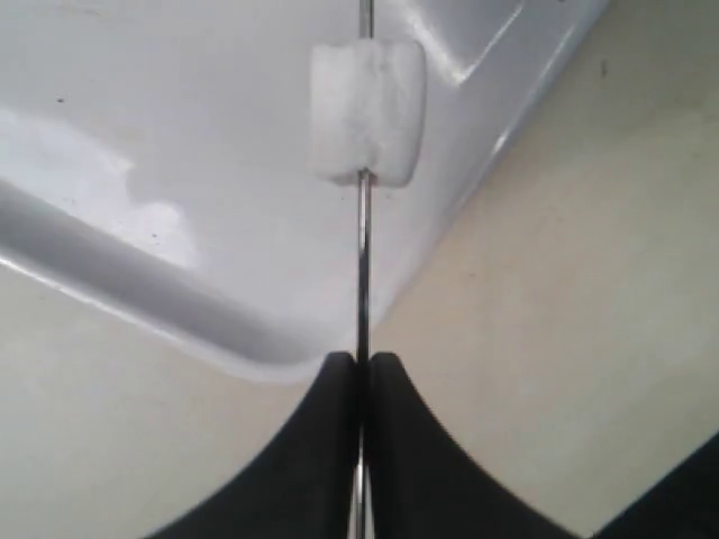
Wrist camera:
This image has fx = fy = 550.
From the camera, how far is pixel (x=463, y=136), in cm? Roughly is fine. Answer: 17 centimeters
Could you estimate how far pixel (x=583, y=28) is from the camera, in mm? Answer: 163 millimeters
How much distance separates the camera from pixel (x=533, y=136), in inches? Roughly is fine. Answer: 7 inches
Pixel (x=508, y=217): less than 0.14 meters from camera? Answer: nope
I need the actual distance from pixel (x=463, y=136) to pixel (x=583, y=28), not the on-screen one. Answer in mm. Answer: 45 millimeters
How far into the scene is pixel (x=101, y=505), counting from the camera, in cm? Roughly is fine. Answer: 19 centimeters
